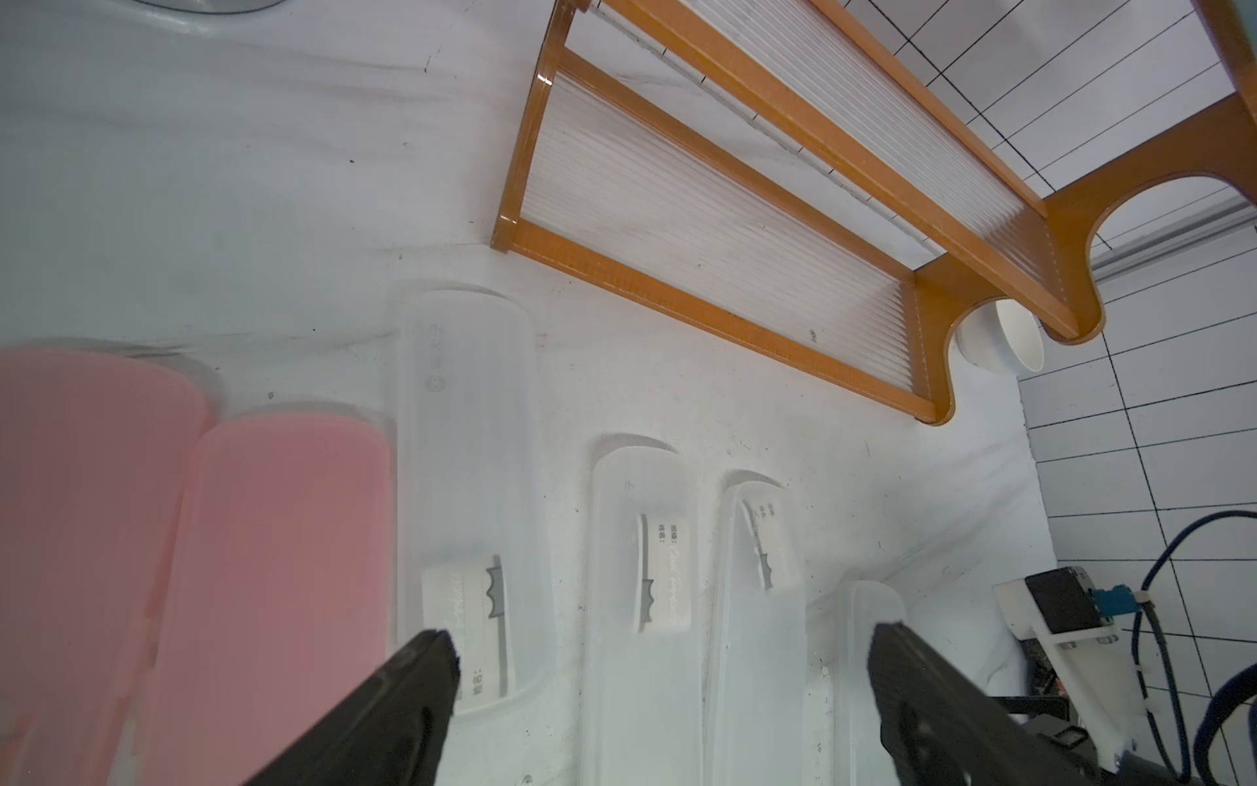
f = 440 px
The real-world distance between the labelled frosted case at pixel x=473, y=555 and the label at pixel x=665, y=580 is approximately 127mm.
The width of the labelled frosted case at pixel x=473, y=555 is 76mm.
The labelled frosted case at pixel x=473, y=555 sits 243mm from the camera.
